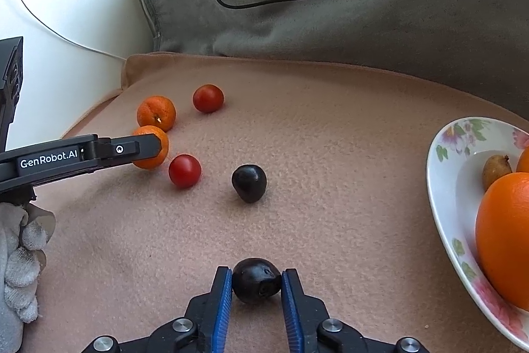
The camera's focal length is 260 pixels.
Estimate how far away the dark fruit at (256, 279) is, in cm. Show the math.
Real span ≈ 2.1 cm
Opposite edges: (256, 257), (256, 303)
Apparent span = 303 − 257 = 46 px
Distance from the camera = focal length × real span / apparent span = 260 × 2.1 / 46 = 11.9 cm
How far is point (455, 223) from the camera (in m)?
0.107
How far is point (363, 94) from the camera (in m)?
0.218
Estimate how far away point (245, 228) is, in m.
0.159
